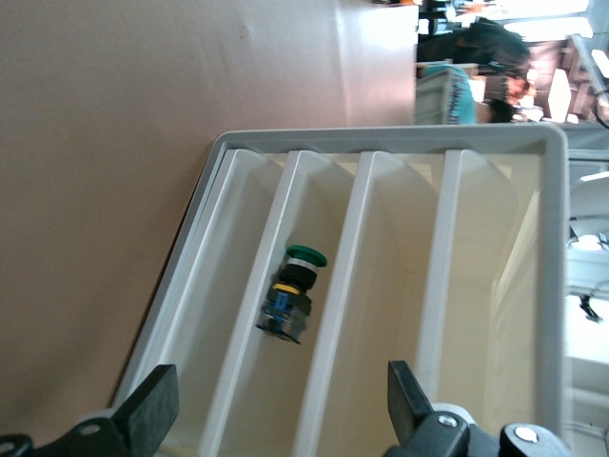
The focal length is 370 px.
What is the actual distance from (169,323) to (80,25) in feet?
0.723

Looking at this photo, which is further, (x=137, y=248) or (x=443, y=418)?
(x=137, y=248)

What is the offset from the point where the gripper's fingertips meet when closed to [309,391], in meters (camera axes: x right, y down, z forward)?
(0.012, 0.042, 0.076)

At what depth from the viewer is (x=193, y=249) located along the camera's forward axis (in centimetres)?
32.5

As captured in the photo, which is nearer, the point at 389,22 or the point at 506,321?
the point at 506,321

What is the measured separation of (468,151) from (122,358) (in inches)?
12.19

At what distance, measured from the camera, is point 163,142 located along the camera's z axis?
0.989ft

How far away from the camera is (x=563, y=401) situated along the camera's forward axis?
0.641 feet

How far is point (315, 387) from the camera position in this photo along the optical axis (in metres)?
0.240

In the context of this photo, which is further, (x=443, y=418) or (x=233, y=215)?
(x=233, y=215)

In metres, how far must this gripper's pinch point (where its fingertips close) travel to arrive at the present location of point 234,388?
0.130

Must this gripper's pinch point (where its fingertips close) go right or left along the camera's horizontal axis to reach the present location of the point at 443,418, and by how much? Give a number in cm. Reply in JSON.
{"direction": "right", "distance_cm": 5.0}

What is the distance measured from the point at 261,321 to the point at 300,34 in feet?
1.295

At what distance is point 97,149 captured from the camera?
0.248 meters

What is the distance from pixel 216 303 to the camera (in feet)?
1.090

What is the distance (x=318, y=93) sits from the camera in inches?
22.59

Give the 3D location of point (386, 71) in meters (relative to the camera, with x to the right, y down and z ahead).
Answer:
(0.212, -0.430, 0.983)

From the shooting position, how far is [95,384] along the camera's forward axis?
26.9 cm

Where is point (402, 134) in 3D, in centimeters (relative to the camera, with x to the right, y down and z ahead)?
(7.4, -7.6, 28.7)

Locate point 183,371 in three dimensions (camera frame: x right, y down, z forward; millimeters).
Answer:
(-105, 117, 310)

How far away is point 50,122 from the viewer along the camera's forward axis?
8.60 inches

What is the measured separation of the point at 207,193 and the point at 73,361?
0.549ft

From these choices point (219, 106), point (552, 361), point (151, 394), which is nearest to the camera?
point (151, 394)

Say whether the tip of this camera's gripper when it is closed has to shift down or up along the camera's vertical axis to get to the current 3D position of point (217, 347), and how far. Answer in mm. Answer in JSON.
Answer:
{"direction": "down", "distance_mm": 40}

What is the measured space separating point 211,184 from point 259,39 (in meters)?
0.185

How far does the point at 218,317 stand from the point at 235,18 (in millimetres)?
291

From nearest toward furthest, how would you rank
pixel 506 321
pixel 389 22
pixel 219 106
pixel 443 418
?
pixel 443 418
pixel 506 321
pixel 219 106
pixel 389 22
